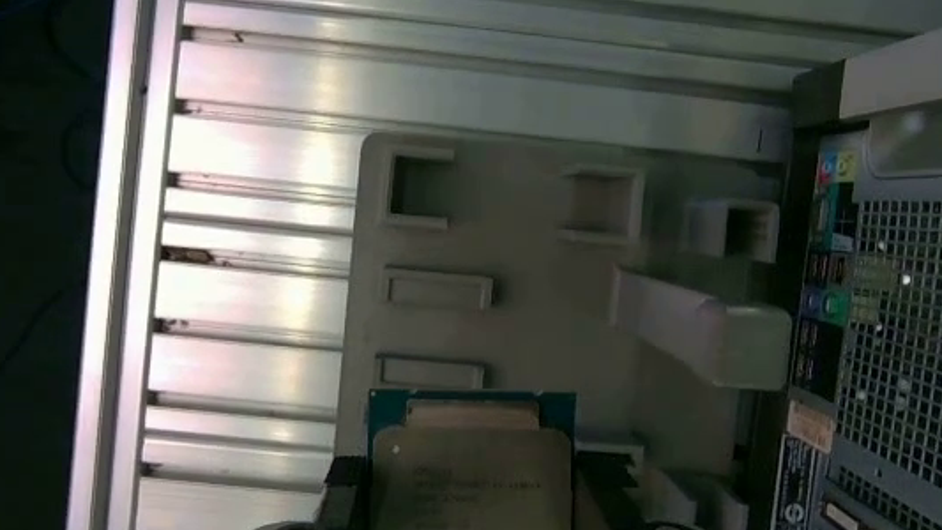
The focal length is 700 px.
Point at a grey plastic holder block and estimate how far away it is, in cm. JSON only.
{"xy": [734, 345], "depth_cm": 23.7}
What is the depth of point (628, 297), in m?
0.355
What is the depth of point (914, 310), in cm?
28.8
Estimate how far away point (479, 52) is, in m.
0.376
